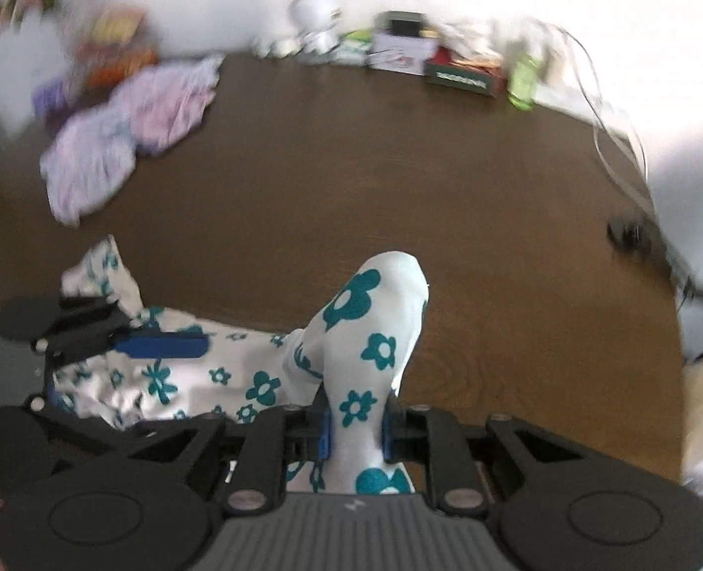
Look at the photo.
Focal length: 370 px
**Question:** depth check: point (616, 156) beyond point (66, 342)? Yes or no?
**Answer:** yes

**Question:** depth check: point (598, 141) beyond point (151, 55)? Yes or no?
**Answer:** no

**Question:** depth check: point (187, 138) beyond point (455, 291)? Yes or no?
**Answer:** yes

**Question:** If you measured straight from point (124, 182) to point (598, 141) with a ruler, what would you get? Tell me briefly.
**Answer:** Estimated: 67.6 cm.

